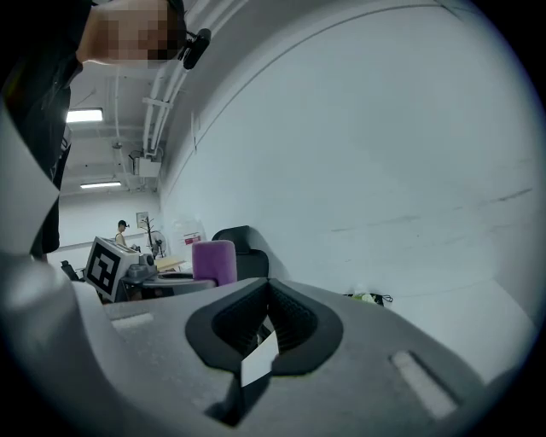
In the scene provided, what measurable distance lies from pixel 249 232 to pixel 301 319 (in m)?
0.759

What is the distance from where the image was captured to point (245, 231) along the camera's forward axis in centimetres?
73.7

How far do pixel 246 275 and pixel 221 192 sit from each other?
64.5 centimetres

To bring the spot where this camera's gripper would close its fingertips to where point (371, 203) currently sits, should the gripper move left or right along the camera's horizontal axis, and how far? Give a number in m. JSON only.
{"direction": "right", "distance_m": 0.362}

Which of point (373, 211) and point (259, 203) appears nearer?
point (373, 211)

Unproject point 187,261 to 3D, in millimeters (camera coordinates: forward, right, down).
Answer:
(1195, -879, 464)

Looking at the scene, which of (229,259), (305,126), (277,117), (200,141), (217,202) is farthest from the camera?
(200,141)

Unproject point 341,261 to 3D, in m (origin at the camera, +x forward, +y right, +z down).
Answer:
(0.476, 0.291, 0.180)

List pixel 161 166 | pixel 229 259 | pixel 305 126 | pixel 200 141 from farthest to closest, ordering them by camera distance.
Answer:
1. pixel 161 166
2. pixel 200 141
3. pixel 305 126
4. pixel 229 259

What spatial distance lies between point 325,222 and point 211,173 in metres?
1.014

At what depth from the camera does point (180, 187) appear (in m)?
1.720

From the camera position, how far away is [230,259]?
190 millimetres

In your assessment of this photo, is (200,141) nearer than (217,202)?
No

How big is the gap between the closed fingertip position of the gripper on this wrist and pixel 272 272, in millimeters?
676

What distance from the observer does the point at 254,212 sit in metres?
0.759

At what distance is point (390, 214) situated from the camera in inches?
13.78

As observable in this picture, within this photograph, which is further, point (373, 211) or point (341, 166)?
point (341, 166)

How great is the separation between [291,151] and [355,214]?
0.391 meters

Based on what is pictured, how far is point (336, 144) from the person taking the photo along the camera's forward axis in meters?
0.433

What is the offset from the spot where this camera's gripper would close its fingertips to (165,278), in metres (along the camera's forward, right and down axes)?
(0.046, -0.149, 0.038)

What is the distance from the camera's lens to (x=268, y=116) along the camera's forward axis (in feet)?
2.008

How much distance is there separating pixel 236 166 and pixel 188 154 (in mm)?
1112

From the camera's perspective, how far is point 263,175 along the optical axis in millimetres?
684

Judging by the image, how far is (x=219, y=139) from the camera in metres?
0.930

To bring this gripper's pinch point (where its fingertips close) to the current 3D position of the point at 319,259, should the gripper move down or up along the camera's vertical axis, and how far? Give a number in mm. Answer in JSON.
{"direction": "down", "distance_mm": 130}

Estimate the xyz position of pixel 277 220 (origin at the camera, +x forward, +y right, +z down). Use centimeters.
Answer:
(65.8, 3.6, 1.5)

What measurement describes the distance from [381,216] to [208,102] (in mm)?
1754
